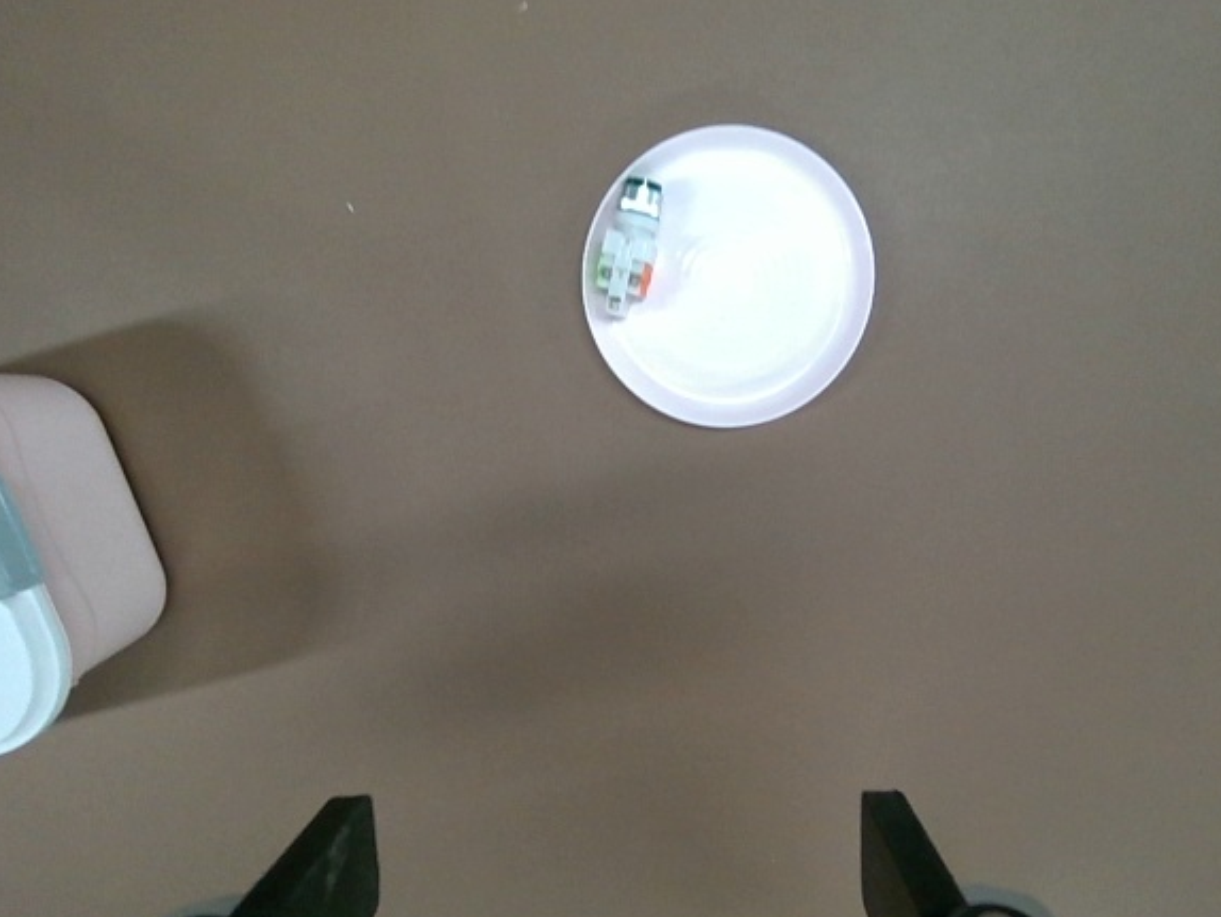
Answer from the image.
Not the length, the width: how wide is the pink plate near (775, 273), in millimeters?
roughly 186 millimeters

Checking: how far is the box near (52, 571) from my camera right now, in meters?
roughly 0.474 meters

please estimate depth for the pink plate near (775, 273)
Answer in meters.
roughly 0.531 meters

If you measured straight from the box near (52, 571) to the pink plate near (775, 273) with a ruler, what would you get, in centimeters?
roughly 47.0 centimeters

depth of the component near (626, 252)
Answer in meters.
roughly 0.500 meters

